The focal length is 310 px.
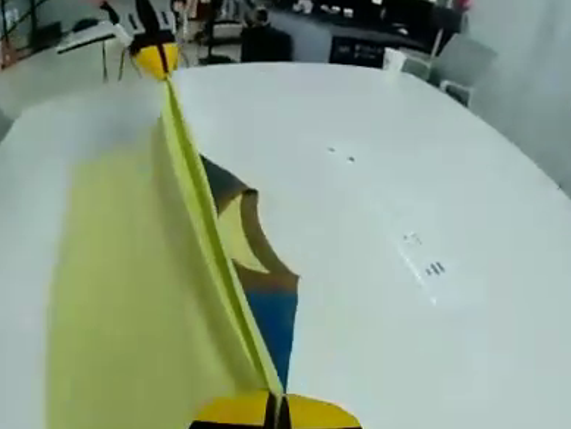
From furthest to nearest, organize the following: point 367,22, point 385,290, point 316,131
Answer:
point 367,22 > point 316,131 > point 385,290

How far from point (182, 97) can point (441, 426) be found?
62.7cm

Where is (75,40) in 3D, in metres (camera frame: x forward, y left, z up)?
(0.593, 0.541, 0.486)

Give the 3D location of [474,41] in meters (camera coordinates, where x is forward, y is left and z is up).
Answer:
(1.620, -1.304, 1.233)

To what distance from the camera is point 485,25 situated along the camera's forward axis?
1669 mm

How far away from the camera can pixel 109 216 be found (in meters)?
0.296

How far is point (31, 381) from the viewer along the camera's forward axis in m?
0.158

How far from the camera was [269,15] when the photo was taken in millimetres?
2506

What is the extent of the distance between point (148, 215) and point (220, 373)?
0.603ft

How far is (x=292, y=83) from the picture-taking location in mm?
664

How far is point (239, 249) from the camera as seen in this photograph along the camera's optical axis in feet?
0.930

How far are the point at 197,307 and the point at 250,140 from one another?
279 mm

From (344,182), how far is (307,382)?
25.4 centimetres

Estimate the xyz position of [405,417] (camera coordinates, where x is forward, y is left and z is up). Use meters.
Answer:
(0.184, -0.093, -0.149)

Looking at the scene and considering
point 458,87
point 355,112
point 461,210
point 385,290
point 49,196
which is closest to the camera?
point 385,290

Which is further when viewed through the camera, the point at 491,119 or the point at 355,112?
the point at 491,119

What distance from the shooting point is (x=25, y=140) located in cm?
42.4

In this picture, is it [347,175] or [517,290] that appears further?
[347,175]

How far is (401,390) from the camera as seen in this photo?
20.1 cm

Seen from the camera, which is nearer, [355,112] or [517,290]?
[517,290]

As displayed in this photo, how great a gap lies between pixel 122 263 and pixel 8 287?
0.453 ft

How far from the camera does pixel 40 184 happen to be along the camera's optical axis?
33.3 centimetres

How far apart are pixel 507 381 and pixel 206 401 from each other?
0.878 feet
